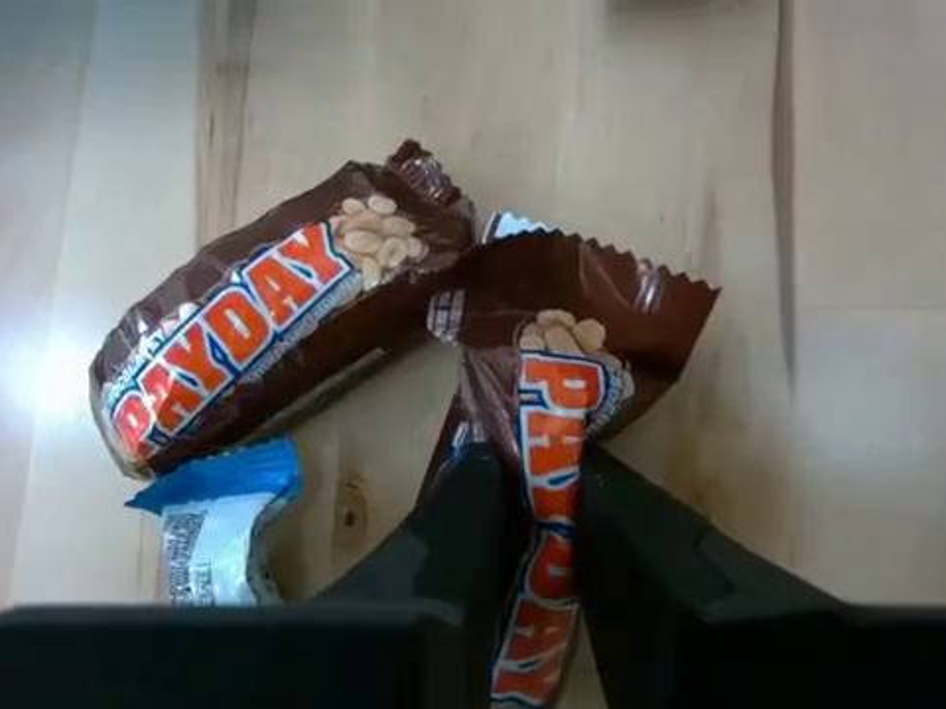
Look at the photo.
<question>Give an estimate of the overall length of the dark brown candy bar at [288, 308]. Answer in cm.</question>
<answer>8.2 cm</answer>
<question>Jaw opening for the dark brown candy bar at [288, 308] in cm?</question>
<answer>3.5 cm</answer>
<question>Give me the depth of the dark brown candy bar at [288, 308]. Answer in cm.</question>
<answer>11.3 cm</answer>
